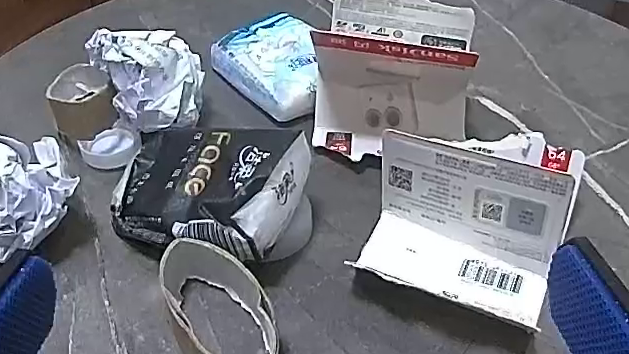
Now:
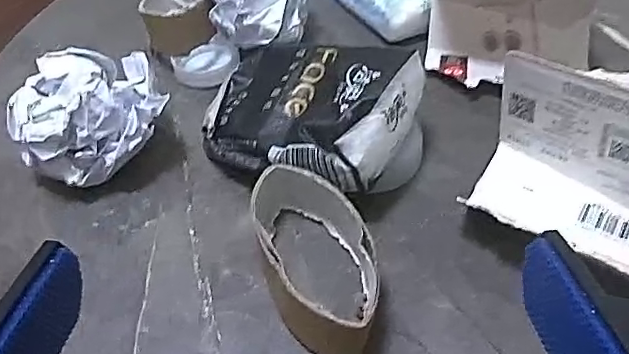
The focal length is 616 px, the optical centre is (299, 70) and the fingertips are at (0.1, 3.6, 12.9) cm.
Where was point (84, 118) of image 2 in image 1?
[4, 199]
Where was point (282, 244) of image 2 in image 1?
[190, 310]
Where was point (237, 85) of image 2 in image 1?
[141, 167]
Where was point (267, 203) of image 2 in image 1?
[174, 273]
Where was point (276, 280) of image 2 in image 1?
[187, 341]
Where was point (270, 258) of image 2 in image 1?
[180, 322]
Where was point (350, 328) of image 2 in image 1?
out of view
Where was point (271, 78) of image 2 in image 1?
[171, 160]
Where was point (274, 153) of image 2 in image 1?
[177, 228]
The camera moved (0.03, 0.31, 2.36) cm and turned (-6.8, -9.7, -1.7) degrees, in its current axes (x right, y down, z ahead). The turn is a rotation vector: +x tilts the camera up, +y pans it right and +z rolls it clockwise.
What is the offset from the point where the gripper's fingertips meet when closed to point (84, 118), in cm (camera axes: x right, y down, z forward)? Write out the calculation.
In image 1: (4, 199)
Lens distortion: too large to triangulate
Depth by eye ≈ 20.9 cm
Right of the camera ≈ -7.6 cm
Down from the camera ≈ 1.7 cm
From the fingertips = (right, down, depth) − fingertips = (-7.6, 1.7, 20.9) − (0.1, 3.6, 12.9) = (-7.7, -1.9, 8.0) cm
Between the fingers? no
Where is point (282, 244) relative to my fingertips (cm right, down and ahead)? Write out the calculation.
In image 1: (190, 310)
Lens distortion: too large to triangulate
Depth by eye ≈ 20.0 cm
Right of the camera ≈ -0.6 cm
Down from the camera ≈ 5.8 cm
From the fingertips = (right, down, depth) − fingertips = (-0.6, 5.8, 20.0) − (0.1, 3.6, 12.9) = (-0.7, 2.2, 7.1) cm
Between the fingers? no
